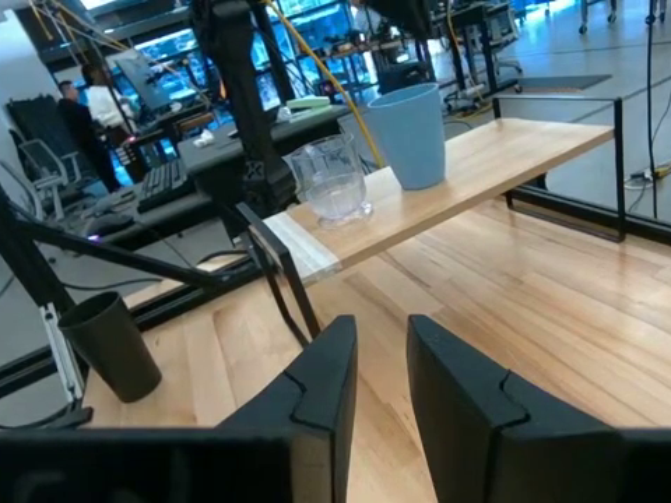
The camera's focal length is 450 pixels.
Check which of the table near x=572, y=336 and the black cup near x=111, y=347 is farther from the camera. The black cup.
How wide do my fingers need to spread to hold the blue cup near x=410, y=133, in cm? 7.3 centimeters.
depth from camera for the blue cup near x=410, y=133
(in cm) 48.6 centimeters.
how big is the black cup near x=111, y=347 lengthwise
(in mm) 143 millimeters.
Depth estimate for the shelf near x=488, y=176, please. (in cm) 49.7 centimeters.
